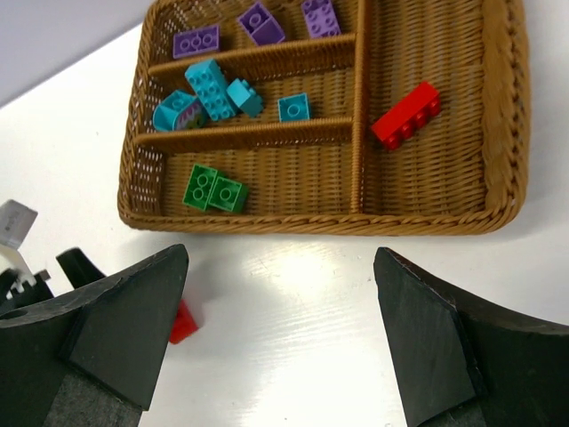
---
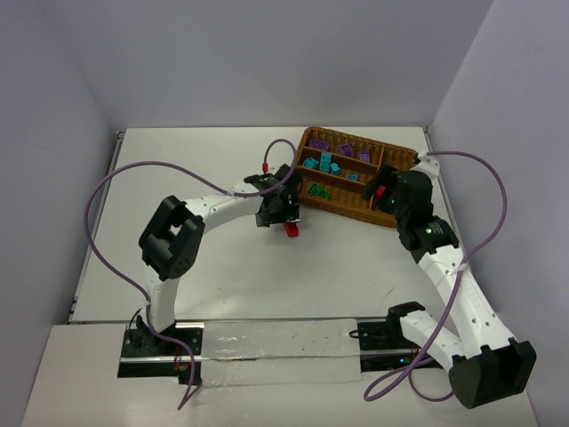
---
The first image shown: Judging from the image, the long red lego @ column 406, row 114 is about 0.066 m long.
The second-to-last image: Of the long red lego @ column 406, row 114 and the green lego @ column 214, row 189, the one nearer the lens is the long red lego.
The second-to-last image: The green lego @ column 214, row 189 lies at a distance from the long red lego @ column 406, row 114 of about 0.206 m.
